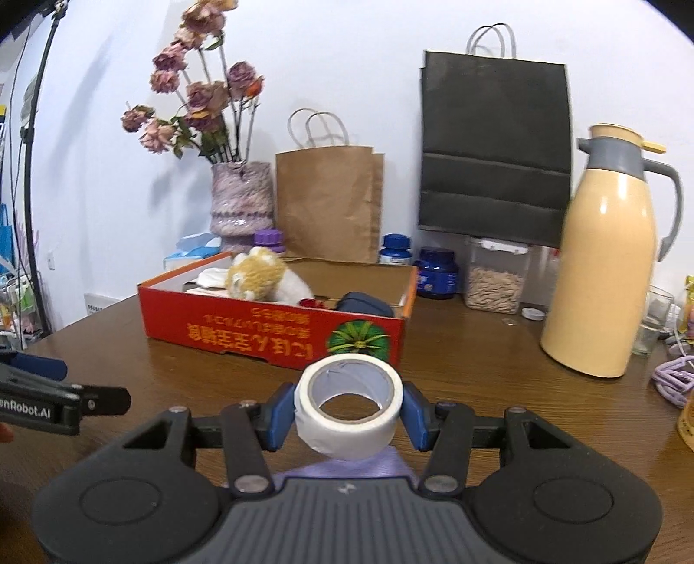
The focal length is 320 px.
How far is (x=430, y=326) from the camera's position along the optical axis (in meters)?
0.448

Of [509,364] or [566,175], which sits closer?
[509,364]

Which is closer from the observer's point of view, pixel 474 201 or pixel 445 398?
pixel 445 398

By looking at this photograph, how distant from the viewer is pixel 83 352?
1.030ft

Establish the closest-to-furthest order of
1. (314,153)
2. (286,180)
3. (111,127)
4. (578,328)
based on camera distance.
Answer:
(578,328)
(314,153)
(286,180)
(111,127)

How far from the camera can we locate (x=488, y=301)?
1.669 feet

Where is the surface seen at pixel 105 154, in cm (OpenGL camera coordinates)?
(-82.3, 53.8, -75.9)

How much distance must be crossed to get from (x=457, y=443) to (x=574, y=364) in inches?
14.00

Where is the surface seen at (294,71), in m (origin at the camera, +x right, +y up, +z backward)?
(-0.116, 0.525, -0.551)

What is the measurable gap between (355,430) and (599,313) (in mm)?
343

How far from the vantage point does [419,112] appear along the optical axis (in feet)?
1.721

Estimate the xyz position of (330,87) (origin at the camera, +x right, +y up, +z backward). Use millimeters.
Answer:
(-37, 467, -549)

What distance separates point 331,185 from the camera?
1.806ft

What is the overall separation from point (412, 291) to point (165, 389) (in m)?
0.278

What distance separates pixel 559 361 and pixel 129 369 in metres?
0.514

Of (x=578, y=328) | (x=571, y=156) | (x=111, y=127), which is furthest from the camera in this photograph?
(x=111, y=127)

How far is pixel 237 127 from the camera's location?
490 millimetres

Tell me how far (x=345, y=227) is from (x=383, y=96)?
28.6cm

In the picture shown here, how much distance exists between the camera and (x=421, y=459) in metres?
0.213

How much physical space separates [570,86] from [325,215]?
57.8 centimetres

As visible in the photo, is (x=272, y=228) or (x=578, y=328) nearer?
(x=578, y=328)

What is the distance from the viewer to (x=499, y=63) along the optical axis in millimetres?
368

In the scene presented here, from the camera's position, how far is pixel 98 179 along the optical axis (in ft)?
2.623
